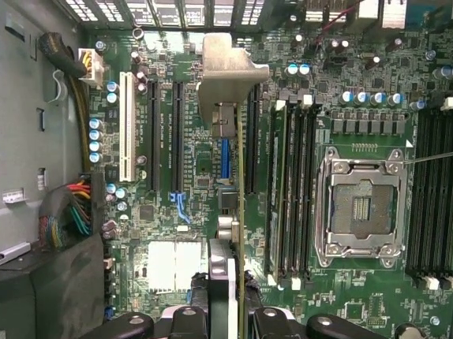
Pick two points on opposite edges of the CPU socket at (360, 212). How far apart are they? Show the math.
Physical size ≈ 8.2 cm
Edges: (359, 257), (362, 160)
Size in pixels = √((362 − 359)² + (257 − 160)²) = 97 px
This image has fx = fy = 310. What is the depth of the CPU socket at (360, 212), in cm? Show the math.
Depth = focal length × physical size / size in pixels = 310 × 8.2 / 97 = 26.2 cm
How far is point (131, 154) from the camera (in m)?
0.247
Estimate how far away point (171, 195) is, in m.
0.250
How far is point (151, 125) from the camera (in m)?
0.255
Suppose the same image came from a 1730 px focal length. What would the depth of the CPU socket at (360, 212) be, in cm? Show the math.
Depth = focal length × physical size / size in pixels = 1730 × 8.2 / 97 = 146.2 cm
